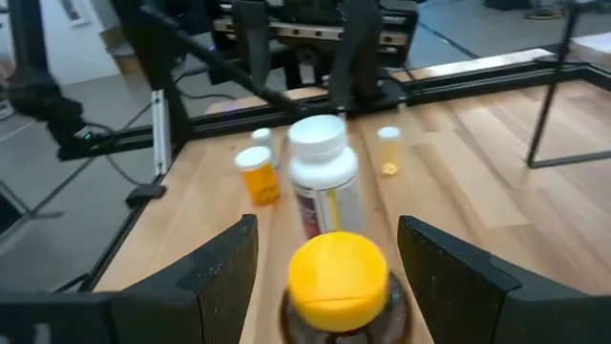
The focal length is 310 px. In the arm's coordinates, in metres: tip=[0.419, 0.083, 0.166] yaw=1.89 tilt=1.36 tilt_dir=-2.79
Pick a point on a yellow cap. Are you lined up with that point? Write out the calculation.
Yellow cap: pixel (340, 275)
Spot straight below the gripper: (346, 298)
Error right in the image ≈ 0.000 m
Error up in the image ≈ 0.012 m
Image right, in the arm's axes = (cos(yaw), sin(yaw)) = (cos(1.89), sin(1.89)) = (-0.314, 0.949)
Image up, in the arm's axes = (-sin(yaw), cos(yaw)) = (-0.949, -0.314)
Move = error right × image right + error up × image up = 0.000 × (-0.314, 0.949) + 0.012 × (-0.949, -0.314) = (-0.011, -0.004) m
New position = tip + move = (0.419, 0.083) + (-0.011, -0.004) = (0.408, 0.079) m
Distance to move = √((-0.011)² + (-0.004)²) = 0.012 m
Lined up (within 0.02 m)? 0.012 < 0.02, so yes
